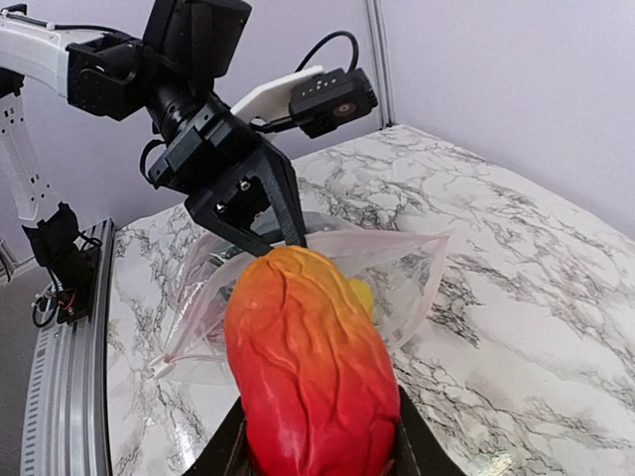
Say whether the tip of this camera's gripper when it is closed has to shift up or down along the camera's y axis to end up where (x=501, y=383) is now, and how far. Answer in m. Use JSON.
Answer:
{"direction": "down", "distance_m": 0.083}

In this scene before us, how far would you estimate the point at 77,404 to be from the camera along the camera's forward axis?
0.311 meters

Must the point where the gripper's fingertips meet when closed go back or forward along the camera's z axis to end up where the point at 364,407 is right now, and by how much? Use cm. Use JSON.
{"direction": "back", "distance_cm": 2.5}

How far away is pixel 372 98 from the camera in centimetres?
20.1

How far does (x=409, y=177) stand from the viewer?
1.899ft

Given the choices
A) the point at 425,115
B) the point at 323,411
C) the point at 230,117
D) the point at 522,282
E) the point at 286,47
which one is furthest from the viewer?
the point at 425,115

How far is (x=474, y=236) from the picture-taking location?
1.395 ft

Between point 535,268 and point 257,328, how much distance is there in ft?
1.295

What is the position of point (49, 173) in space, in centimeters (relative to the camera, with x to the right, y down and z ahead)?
(-56.3, -13.5, 58.5)

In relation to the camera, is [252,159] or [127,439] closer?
[252,159]

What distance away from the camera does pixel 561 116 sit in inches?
16.26

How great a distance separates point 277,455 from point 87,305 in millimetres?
514

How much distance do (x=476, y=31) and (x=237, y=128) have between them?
0.550 metres

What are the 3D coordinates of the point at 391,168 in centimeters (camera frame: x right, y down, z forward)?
(15.2, -12.5, 61.7)

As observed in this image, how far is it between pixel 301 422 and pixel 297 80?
0.192m

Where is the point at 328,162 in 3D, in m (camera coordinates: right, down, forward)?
(0.040, -0.149, 0.687)

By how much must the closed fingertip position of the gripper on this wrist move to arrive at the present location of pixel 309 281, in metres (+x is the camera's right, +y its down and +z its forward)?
(-0.001, -0.038, 0.006)

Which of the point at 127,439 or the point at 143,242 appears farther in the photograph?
the point at 143,242

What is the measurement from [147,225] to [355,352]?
2.098 feet

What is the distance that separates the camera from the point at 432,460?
5.6 cm

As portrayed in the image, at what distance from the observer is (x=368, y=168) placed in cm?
63.4

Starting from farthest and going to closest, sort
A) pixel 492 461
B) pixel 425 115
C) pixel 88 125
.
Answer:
1. pixel 425 115
2. pixel 88 125
3. pixel 492 461

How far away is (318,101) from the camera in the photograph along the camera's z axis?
0.196 meters

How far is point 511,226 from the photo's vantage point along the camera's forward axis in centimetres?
42.3

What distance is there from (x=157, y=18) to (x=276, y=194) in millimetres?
165

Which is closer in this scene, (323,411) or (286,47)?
(323,411)

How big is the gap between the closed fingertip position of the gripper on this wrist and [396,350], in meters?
0.245
